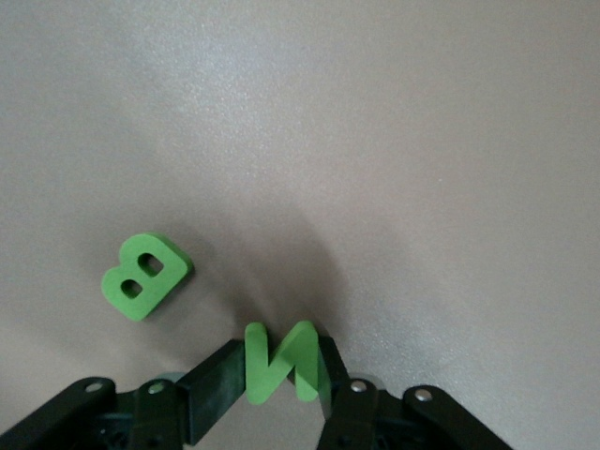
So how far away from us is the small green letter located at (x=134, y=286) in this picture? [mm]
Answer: 144 mm.
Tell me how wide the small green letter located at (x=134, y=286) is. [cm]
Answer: roughly 3.2 cm
